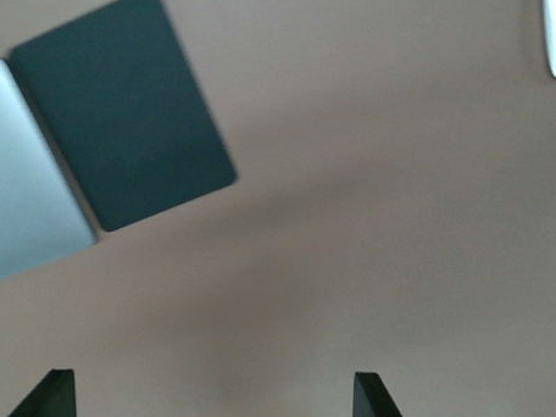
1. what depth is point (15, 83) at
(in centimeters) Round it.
Maybe 44 centimeters.
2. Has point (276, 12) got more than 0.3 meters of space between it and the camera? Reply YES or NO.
YES
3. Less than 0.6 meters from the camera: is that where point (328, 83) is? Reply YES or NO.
YES
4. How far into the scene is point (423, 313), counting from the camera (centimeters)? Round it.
Around 57 centimeters.
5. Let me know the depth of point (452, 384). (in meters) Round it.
Somewhere near 0.62 meters.
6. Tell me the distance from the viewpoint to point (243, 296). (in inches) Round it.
22 inches from the camera.
